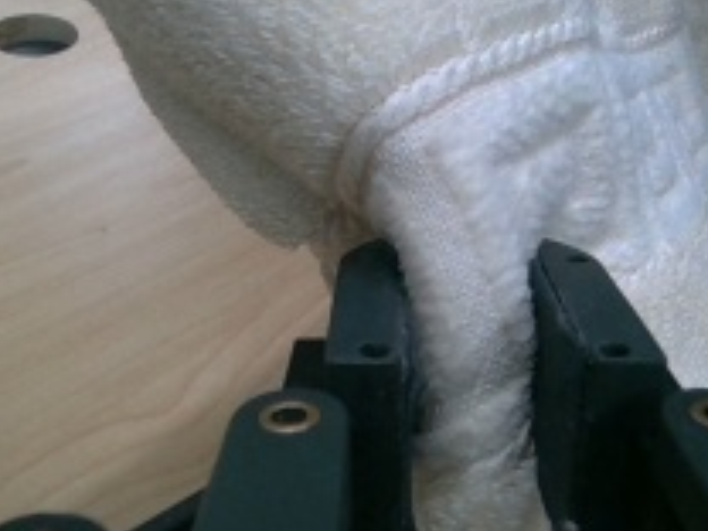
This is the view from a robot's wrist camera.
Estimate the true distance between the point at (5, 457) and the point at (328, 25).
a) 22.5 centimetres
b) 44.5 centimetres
a) 22.5 centimetres
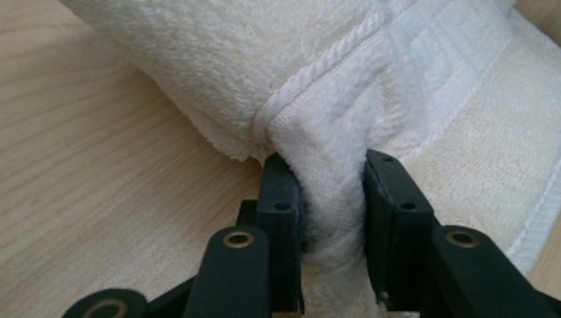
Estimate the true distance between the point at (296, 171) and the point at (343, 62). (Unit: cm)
3.1 centimetres
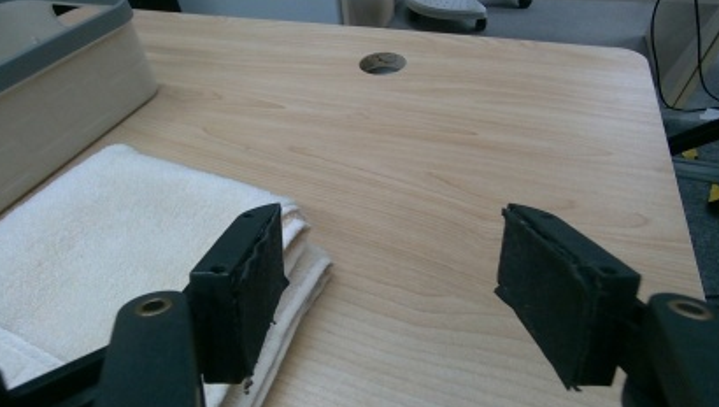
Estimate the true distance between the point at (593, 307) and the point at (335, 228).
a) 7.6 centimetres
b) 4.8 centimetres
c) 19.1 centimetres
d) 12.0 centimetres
c) 19.1 centimetres
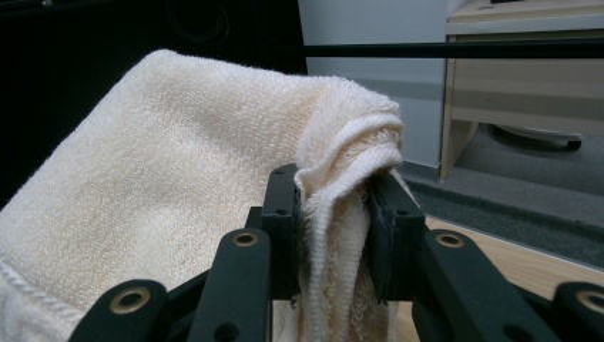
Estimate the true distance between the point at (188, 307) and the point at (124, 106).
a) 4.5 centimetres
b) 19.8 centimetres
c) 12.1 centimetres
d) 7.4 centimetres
c) 12.1 centimetres
